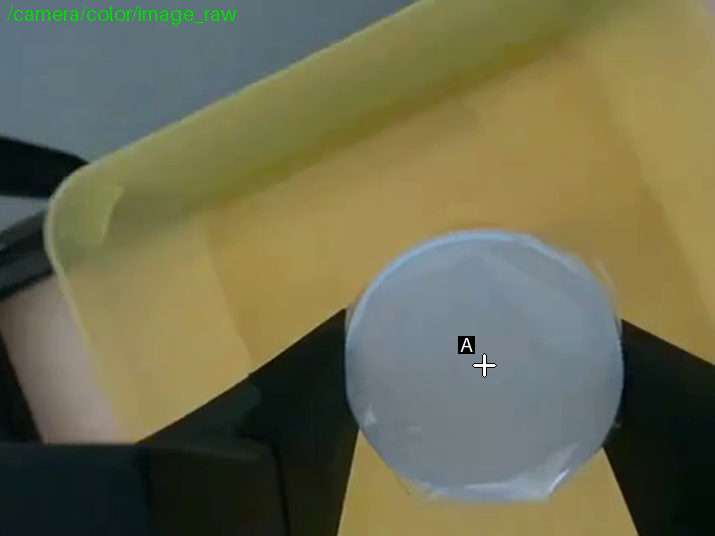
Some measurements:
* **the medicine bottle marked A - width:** 4.3 cm
